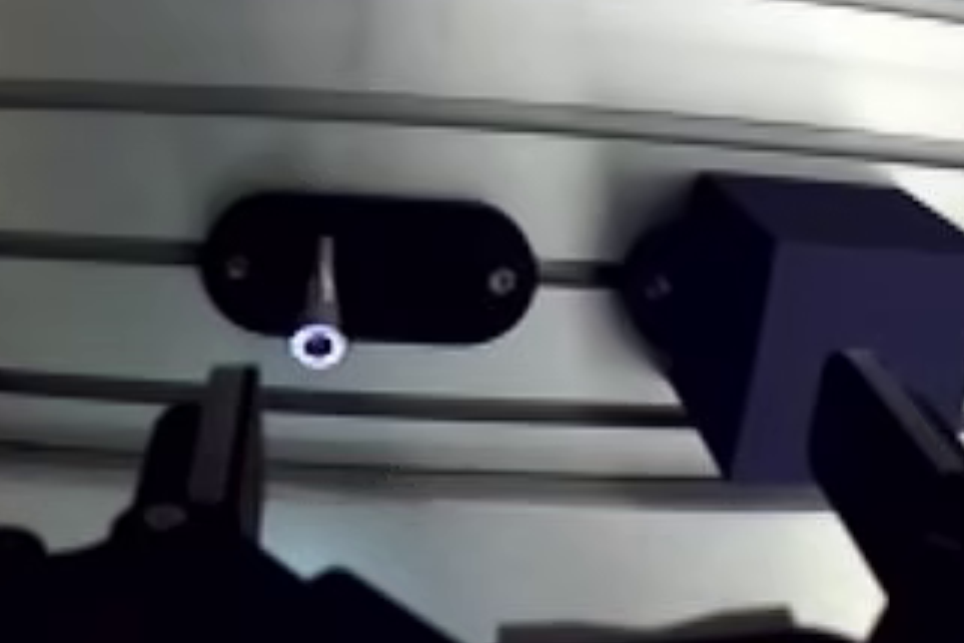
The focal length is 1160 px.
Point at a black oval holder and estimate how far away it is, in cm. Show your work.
Pixel: (436, 265)
Edges: (199, 261), (535, 275)
Size in the image = sqrt((535 - 199)^2 + (275 - 261)^2) = 336 px
True size ≈ 10.5 cm
Distance from the camera = focal length * true size / size in the image = 1160 * 10.5 / 336 = 36.2 cm
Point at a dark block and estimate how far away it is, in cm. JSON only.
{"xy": [794, 271], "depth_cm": 29.2}
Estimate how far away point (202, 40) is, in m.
0.34
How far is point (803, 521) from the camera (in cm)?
38.8
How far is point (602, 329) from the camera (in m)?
0.37
